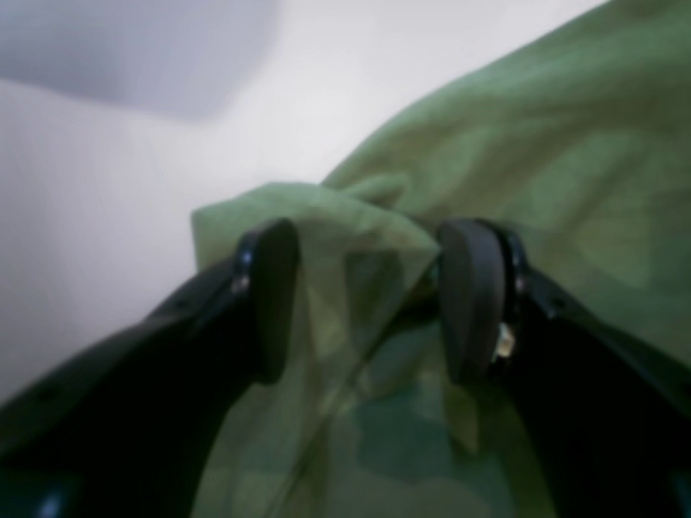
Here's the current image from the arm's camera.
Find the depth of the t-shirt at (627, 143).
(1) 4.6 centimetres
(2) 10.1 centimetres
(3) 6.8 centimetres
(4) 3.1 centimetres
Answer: 2
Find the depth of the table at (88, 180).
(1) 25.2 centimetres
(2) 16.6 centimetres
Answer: 2
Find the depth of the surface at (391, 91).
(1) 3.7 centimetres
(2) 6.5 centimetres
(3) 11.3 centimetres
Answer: 3
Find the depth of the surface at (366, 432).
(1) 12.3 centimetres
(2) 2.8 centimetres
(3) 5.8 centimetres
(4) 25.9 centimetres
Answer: 1
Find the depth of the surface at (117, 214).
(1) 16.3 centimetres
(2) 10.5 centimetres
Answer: 1
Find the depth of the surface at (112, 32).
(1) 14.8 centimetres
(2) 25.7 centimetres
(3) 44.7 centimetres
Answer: 1
